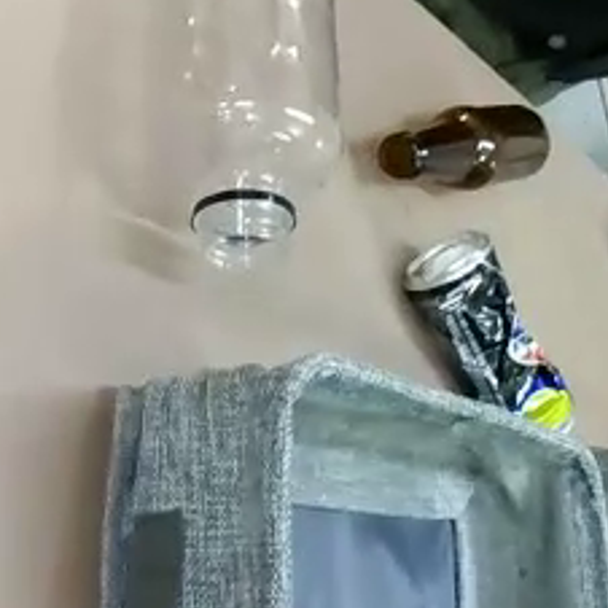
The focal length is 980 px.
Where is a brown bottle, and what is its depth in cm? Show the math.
Position in the image: (474, 146)
Edges: (462, 108), (462, 186)
Size in pixels = 186 - 108 = 78 px
True size ≈ 4.9 cm
Distance = focal length · true size / size in pixels = 980 · 4.9 / 78 = 61.6 cm
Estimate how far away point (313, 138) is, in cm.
38.0
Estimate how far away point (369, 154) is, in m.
0.560
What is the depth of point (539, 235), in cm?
74.9
